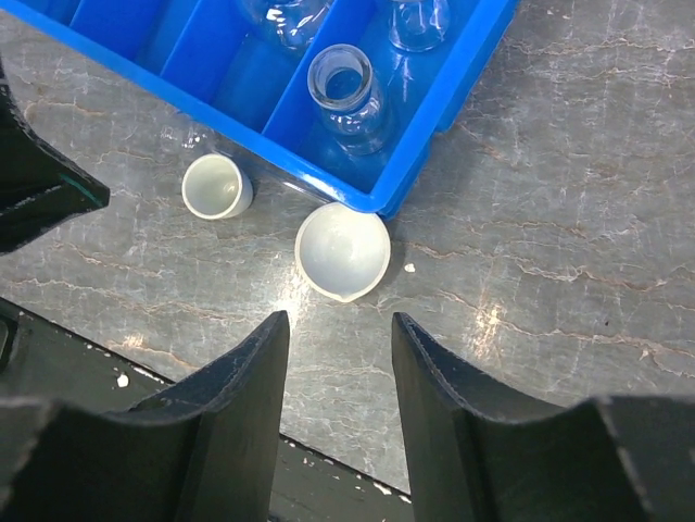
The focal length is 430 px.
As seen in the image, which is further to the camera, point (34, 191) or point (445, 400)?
point (34, 191)

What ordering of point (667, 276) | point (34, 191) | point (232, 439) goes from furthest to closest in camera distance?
point (667, 276)
point (34, 191)
point (232, 439)

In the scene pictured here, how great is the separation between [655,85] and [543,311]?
6.26 inches

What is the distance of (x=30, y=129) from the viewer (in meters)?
0.19

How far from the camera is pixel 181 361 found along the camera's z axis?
13.23 inches

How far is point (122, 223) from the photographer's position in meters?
0.35

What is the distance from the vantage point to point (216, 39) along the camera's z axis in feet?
0.94

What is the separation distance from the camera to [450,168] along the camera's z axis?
293 millimetres

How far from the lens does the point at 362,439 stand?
30.4cm

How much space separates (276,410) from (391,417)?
201mm

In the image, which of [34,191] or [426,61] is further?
[426,61]

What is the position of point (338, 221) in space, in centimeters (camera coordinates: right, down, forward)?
(-0.5, -2.8, 28.9)

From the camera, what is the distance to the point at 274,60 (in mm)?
315

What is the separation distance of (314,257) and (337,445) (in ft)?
0.45

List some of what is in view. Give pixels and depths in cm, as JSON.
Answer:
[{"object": "large dish", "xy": [342, 252], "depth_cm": 29.1}, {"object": "small dish", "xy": [217, 187], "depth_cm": 31.4}]

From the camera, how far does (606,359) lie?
271 mm

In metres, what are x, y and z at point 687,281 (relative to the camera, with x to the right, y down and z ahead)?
(0.213, 0.012, 0.261)

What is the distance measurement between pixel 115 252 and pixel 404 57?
27.4cm
